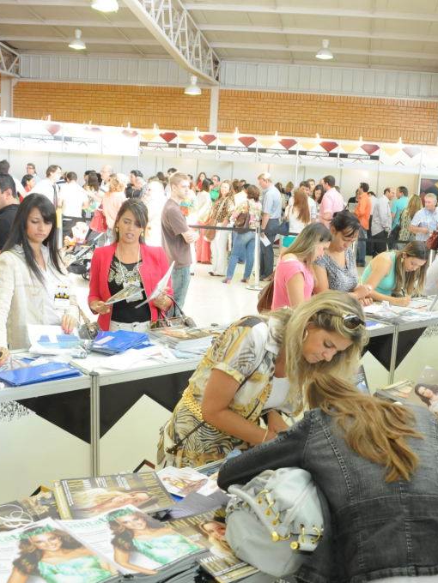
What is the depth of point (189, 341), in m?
3.39
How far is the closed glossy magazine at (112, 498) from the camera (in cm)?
177.1
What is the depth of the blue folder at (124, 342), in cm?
319.3
